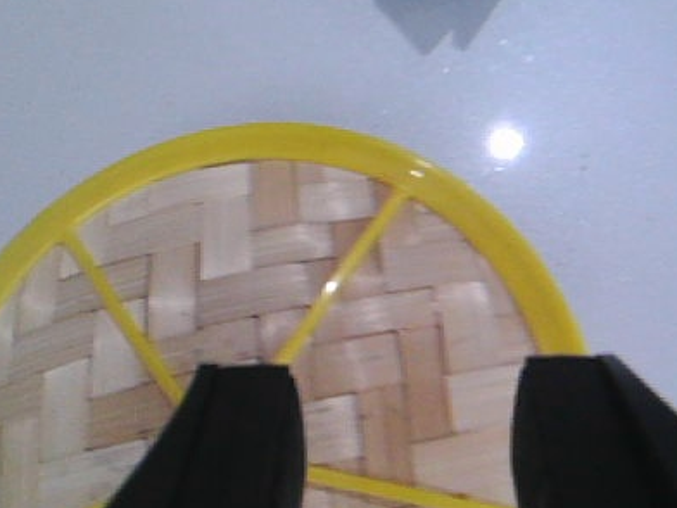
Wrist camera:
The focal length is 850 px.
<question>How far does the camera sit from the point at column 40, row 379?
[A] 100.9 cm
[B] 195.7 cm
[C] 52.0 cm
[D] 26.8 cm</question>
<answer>D</answer>
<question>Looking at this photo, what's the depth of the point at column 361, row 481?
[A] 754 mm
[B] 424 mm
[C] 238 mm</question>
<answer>C</answer>
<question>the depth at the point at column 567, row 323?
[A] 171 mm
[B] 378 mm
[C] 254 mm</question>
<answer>C</answer>
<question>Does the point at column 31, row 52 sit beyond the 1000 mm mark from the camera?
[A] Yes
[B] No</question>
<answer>B</answer>
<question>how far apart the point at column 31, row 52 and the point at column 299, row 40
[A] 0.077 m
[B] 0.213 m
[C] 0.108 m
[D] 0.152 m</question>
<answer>D</answer>
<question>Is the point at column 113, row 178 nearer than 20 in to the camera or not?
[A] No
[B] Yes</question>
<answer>B</answer>
